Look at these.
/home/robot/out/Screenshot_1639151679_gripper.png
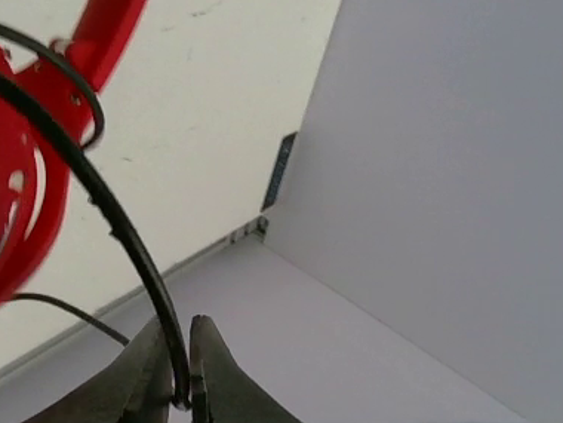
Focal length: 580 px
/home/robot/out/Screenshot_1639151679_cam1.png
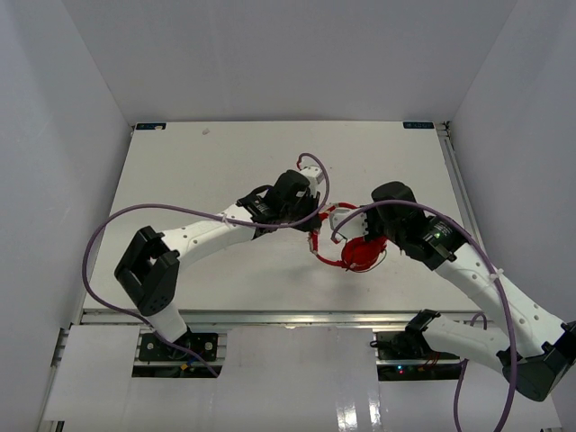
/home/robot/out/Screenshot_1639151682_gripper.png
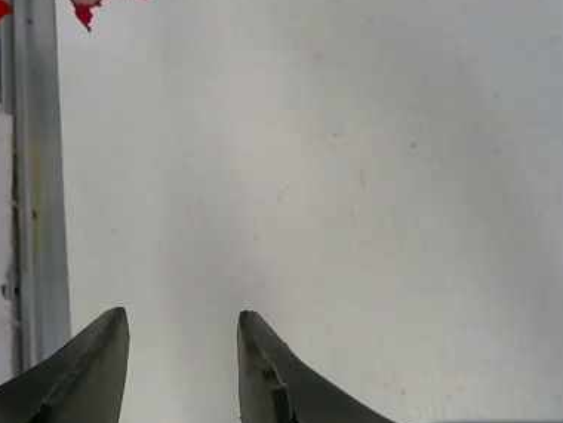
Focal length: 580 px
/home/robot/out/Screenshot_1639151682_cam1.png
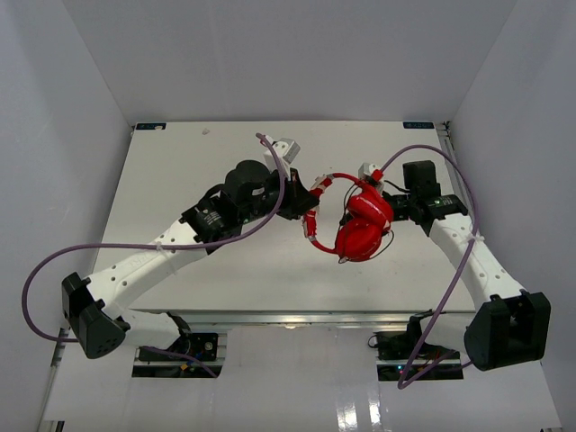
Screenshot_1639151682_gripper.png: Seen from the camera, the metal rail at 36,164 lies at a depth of 433 millimetres.
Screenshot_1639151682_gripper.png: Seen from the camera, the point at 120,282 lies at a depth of 381 millimetres.
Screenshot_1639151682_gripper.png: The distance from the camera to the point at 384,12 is 440 millimetres.
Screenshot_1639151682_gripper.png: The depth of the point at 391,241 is 367 millimetres.
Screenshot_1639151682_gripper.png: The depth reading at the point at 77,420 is 90 millimetres.
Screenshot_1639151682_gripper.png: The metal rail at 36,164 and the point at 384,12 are 281 millimetres apart.
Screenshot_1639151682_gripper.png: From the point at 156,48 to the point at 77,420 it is 410 millimetres.
